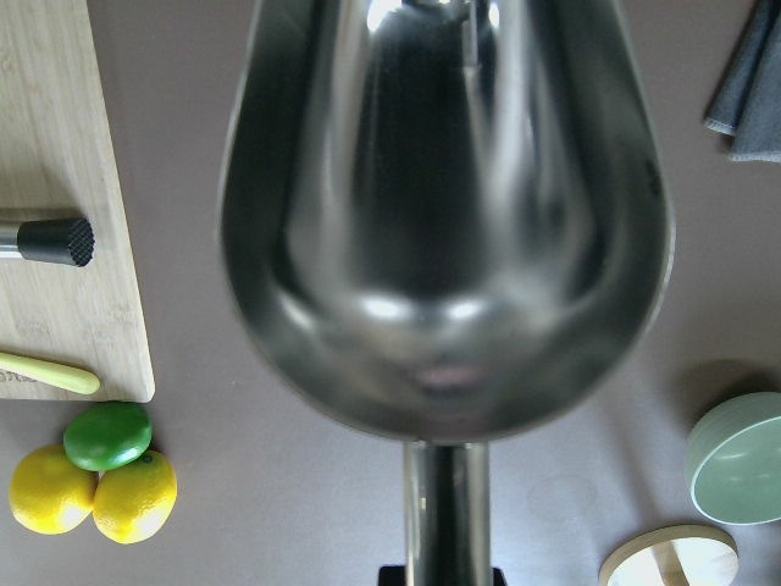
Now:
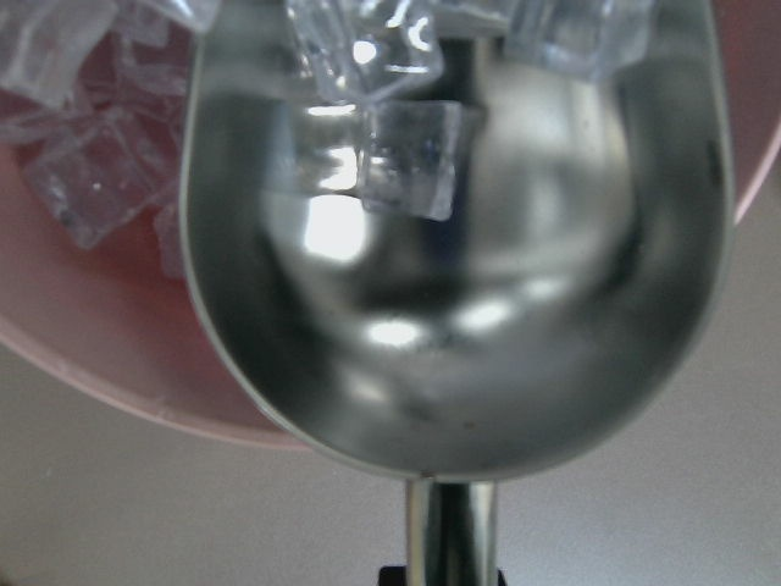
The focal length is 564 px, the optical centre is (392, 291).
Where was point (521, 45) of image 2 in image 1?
out of view
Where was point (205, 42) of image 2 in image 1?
out of view
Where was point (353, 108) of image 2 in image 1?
out of view
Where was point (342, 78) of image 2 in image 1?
out of view
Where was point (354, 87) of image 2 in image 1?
out of view
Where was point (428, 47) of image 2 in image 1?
out of view
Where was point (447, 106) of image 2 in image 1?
out of view
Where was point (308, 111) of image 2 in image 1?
out of view
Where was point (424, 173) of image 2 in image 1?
out of view
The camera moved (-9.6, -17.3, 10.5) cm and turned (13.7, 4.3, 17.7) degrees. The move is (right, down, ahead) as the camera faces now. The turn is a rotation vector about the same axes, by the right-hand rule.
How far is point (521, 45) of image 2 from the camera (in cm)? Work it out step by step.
In image 1: out of view, so can't triangulate
Estimated depth ≈ 11.9 cm
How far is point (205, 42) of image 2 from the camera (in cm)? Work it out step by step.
In image 1: out of view, so can't triangulate
Estimated depth ≈ 11.0 cm
